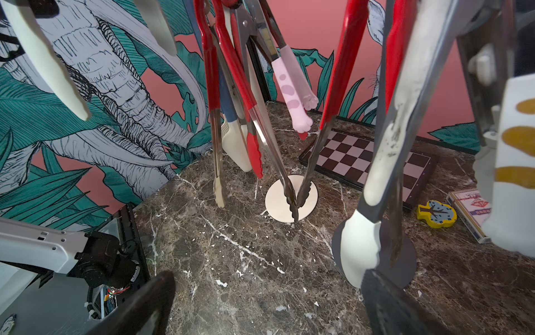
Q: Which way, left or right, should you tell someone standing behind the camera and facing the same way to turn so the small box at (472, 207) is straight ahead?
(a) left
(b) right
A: b
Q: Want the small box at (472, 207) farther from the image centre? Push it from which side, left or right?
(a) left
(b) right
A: a
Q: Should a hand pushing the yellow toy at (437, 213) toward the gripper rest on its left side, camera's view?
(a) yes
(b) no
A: b
